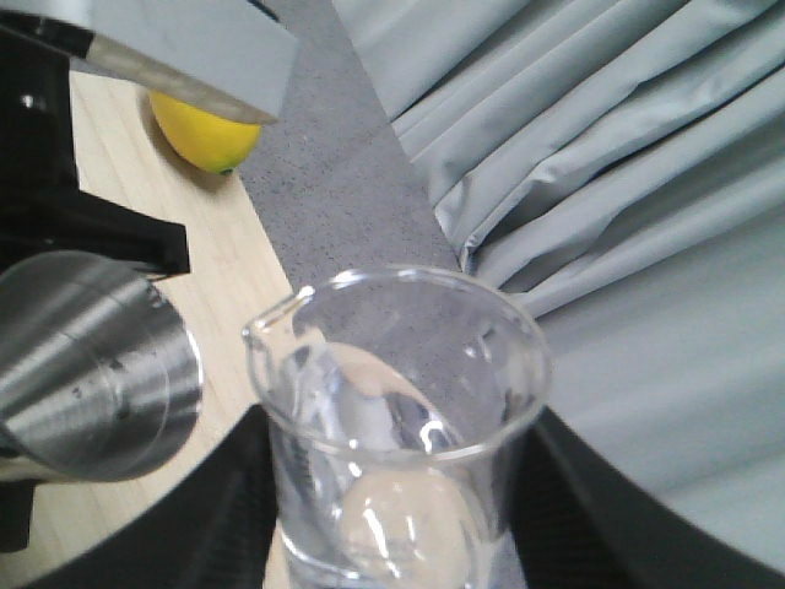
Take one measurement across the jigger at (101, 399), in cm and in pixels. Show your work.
Real size ≈ 4.6 cm
Edge pixels: (101, 257), (101, 482)
Size in pixels = 482 − 257 = 225 px
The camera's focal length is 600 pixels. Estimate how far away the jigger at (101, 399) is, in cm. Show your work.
Depth = focal length × real size ÷ size in pixels = 600 × 4.6 ÷ 225 = 12.3 cm
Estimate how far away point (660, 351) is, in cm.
62.7
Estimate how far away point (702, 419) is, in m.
0.60
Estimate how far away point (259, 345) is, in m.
0.12
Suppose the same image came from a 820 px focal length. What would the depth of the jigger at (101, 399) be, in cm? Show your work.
Depth = focal length × real size ÷ size in pixels = 820 × 4.6 ÷ 225 = 16.8 cm
